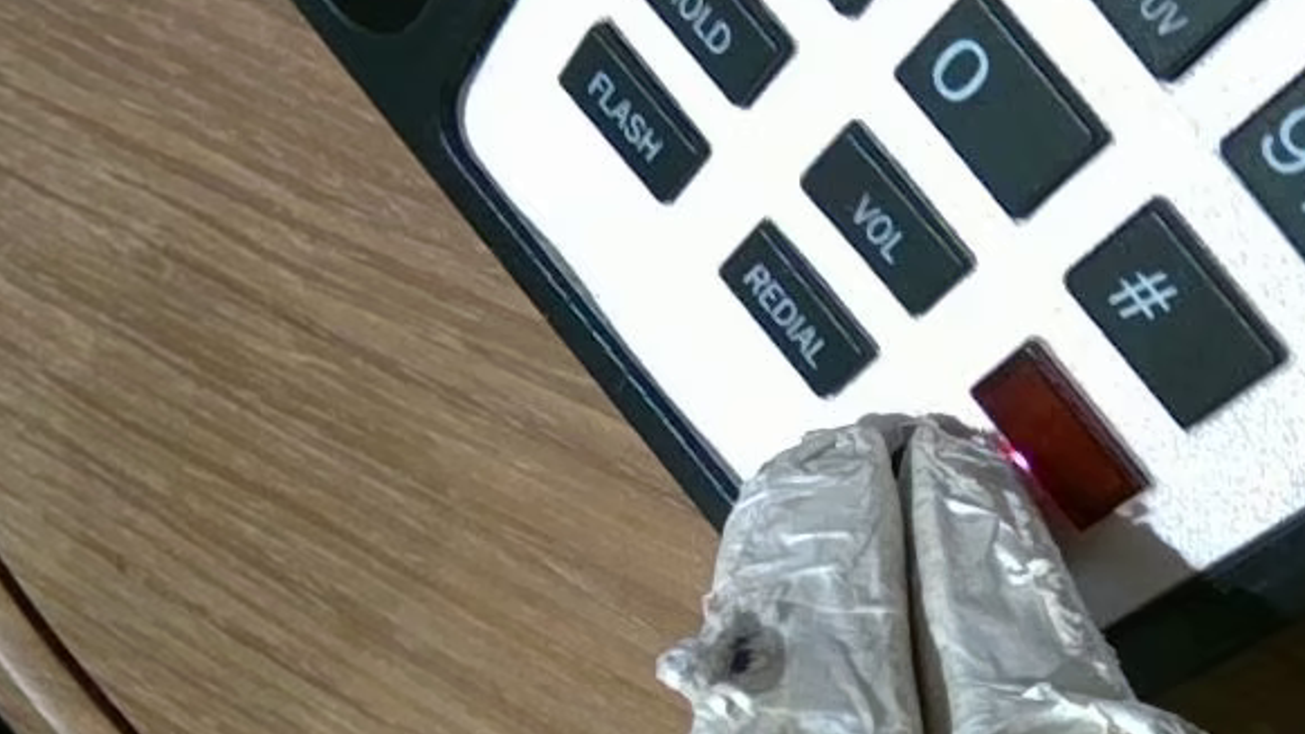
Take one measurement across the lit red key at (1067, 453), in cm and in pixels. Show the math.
Physical span ≈ 1.4 cm
Endpoints: (1002, 364), (1111, 512)
Span in the image = sqrt((1111 - 1002)^2 + (512 - 364)^2) = 184 px
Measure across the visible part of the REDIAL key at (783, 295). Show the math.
Physical span ≈ 1.4 cm
Endpoints: (741, 244), (852, 377)
Span in the image = sqrt((852 - 741)^2 + (377 - 244)^2) = 173 px
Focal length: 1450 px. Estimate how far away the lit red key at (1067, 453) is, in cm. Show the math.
Depth = focal length * physical span / span in the image = 1450 * 1.4 / 184 = 11.0 cm
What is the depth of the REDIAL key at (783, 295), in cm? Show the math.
Depth = focal length * physical span / span in the image = 1450 * 1.4 / 173 = 11.7 cm
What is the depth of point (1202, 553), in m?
0.110
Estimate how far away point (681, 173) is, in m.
0.119
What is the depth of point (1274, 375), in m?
0.101
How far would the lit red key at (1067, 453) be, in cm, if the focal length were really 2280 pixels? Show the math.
Depth = focal length * physical span / span in the image = 2280 * 1.4 / 184 = 17.3 cm
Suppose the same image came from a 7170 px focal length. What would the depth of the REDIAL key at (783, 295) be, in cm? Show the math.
Depth = focal length * physical span / span in the image = 7170 * 1.4 / 173 = 58.0 cm
